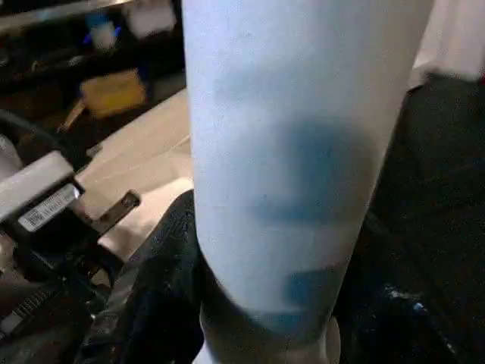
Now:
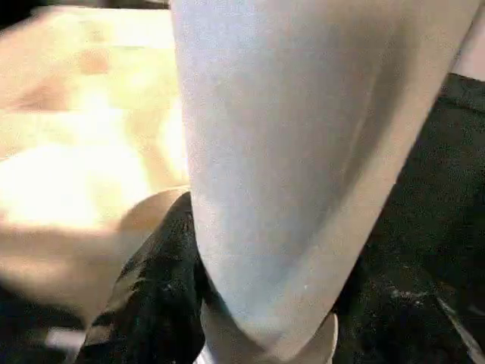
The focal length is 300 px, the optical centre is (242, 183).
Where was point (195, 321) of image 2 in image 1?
on the gripper
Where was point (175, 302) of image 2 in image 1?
on the gripper
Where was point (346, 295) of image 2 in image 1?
on the gripper
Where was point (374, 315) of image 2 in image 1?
on the gripper
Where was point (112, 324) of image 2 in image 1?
on the gripper
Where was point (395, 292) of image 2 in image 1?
on the gripper
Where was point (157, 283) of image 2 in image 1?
on the gripper
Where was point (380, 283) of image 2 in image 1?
on the gripper
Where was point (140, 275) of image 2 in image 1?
on the gripper
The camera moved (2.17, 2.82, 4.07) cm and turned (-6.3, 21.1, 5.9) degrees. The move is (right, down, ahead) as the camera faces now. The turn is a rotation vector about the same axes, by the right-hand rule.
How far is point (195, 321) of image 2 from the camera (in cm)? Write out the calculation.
Same point in image 1: it moves with the camera, so can't triangulate
Depth by eye ~ 7.1 cm
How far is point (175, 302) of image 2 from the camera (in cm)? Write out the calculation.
Same point in image 1: it moves with the camera, so can't triangulate
Depth by eye ~ 6.4 cm
